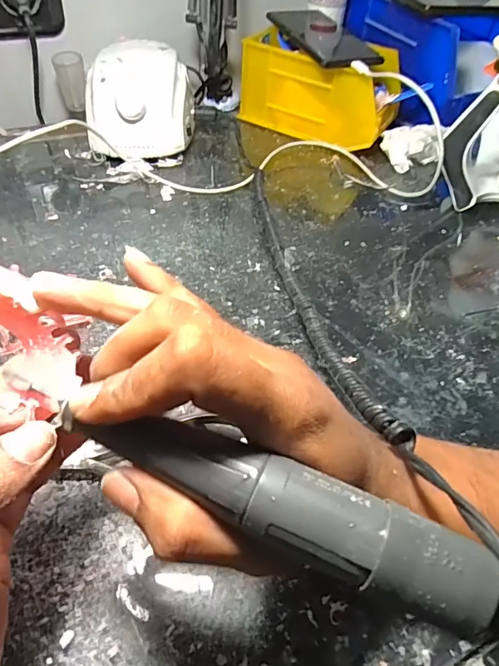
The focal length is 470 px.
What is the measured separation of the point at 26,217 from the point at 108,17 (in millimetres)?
278

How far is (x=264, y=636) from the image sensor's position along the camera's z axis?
218 millimetres

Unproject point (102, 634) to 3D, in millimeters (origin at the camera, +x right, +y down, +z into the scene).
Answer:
(-66, 136, 213)

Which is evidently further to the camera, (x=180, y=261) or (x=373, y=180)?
(x=373, y=180)

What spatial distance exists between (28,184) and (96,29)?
217 mm

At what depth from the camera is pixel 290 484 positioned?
144mm

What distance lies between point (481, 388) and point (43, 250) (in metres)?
0.354

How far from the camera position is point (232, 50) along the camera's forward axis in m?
0.606

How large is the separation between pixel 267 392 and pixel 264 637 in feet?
0.464

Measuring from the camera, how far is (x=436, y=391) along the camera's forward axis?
323 mm

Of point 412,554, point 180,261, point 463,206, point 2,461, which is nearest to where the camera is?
point 412,554

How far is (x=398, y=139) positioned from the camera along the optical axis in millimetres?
534

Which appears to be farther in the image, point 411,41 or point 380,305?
point 411,41

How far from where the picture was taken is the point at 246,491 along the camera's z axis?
14.3 centimetres

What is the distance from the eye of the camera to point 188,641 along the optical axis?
21.3 centimetres

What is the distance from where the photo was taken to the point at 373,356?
0.341 metres

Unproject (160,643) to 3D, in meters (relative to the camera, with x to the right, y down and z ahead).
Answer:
(-0.040, 0.139, 0.212)

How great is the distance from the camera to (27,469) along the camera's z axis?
0.530ft

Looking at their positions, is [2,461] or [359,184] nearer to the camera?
[2,461]

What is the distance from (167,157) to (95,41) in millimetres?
177

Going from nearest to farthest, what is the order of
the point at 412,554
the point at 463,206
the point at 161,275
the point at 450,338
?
the point at 412,554
the point at 161,275
the point at 450,338
the point at 463,206

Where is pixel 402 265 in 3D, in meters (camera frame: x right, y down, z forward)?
(0.135, -0.059, 0.416)

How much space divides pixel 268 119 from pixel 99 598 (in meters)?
0.524
